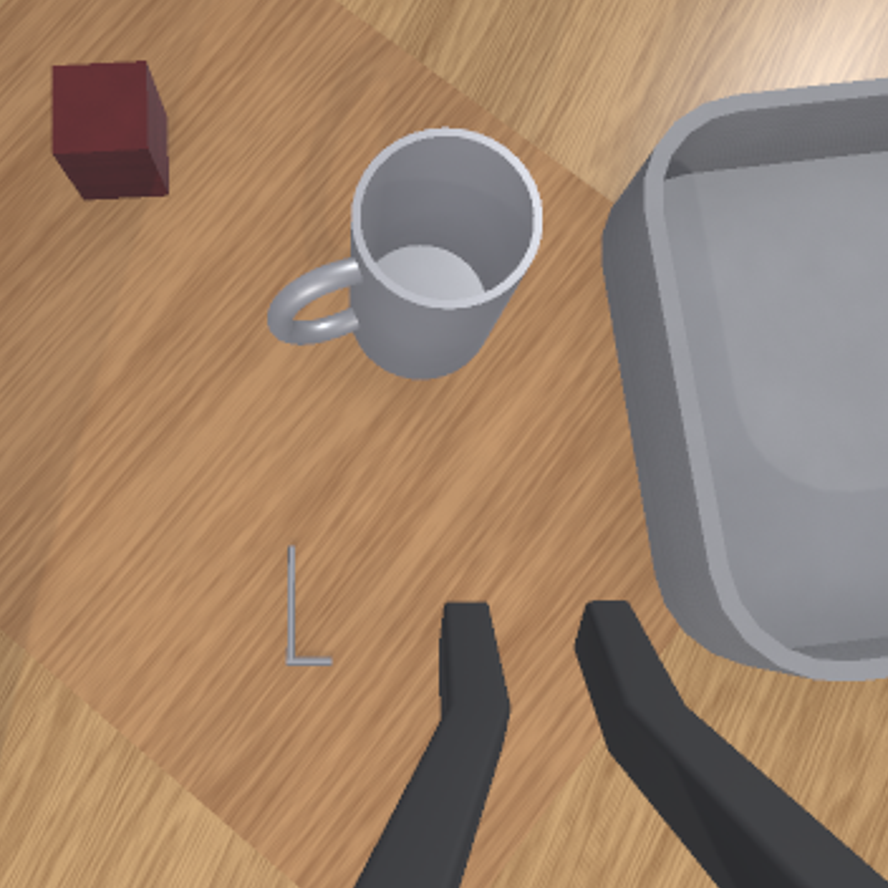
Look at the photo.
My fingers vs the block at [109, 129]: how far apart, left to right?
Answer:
Approximately 127mm left.
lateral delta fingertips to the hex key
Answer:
From here, 52mm left.
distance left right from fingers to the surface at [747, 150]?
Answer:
152mm right or so.
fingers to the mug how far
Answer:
About 261mm from the mug.
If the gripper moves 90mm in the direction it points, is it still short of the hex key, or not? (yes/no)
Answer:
yes
